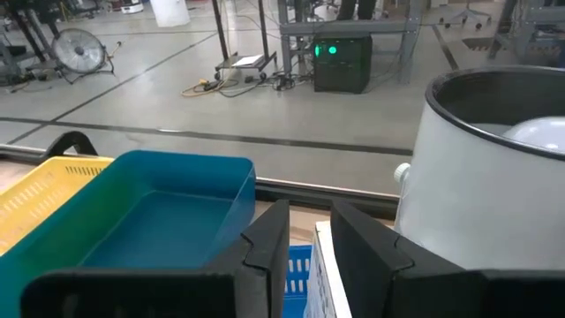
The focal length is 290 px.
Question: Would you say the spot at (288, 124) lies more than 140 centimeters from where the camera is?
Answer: yes

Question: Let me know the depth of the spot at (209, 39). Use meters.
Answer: It's 4.460 meters away.

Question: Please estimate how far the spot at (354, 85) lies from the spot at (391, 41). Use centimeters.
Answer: Straight line: 74.4 centimeters.

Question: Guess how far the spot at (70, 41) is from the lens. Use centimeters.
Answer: Estimated at 349.4 centimeters.

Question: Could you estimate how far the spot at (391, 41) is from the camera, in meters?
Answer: 2.921 meters.

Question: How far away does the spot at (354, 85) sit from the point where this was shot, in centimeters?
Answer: I'd say 264.0 centimeters.

